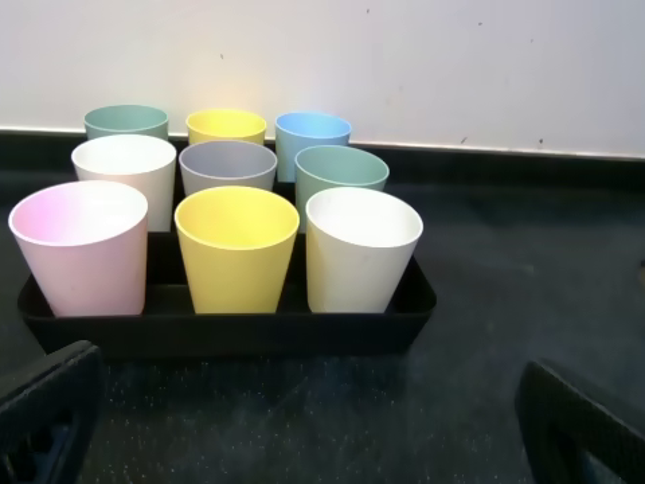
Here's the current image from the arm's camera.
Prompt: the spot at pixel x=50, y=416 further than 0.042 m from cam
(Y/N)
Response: Y

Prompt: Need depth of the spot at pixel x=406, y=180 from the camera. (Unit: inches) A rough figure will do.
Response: 20 in

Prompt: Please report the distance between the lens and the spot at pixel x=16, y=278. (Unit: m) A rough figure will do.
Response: 0.32 m

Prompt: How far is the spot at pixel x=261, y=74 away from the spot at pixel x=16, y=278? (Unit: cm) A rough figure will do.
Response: 29 cm

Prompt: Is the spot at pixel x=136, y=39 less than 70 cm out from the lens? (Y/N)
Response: Y

